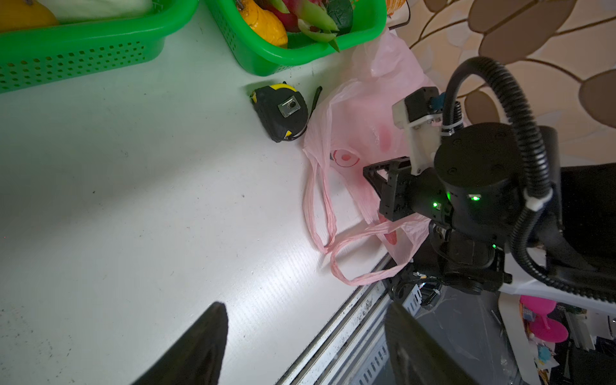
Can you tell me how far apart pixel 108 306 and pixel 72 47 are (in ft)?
0.702

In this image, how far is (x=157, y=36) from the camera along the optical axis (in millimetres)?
180

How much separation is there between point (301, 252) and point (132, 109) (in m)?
0.266

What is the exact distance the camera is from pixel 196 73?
27.6cm

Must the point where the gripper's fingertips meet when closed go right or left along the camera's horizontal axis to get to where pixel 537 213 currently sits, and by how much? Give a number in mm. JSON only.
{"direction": "right", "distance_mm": 149}

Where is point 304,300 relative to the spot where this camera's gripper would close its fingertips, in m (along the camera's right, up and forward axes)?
(-0.004, -0.097, 0.220)

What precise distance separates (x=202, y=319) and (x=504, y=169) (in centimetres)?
18.8

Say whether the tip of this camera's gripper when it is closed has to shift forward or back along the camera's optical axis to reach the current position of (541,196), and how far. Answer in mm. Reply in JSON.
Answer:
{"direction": "forward", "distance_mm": 36}

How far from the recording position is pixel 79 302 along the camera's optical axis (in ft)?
0.668

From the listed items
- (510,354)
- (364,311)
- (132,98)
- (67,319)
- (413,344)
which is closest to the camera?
(413,344)

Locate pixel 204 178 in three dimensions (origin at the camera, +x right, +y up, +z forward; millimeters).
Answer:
(-128, 16, 268)

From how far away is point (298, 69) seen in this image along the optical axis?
1.168 ft

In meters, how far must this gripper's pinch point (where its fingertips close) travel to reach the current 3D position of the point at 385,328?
0.037

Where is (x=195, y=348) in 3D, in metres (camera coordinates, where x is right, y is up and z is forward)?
(-0.036, -0.047, 0.068)

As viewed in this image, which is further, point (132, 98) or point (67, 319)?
point (132, 98)

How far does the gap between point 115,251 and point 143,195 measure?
0.190ft

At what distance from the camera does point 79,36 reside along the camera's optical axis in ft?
0.501

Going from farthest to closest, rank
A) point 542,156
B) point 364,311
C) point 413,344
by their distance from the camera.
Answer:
point 364,311, point 542,156, point 413,344

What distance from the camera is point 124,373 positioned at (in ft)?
0.699

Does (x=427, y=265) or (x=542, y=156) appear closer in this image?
(x=542, y=156)

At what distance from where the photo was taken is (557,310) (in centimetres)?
63.0

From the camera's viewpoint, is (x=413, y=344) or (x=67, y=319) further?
(x=67, y=319)

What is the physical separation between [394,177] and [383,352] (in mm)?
301

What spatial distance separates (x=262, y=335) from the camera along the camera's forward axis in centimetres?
28.1

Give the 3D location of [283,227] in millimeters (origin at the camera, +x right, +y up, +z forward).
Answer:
(-34, -49, 312)

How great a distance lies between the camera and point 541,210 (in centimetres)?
13.6

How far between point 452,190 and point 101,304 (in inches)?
13.12
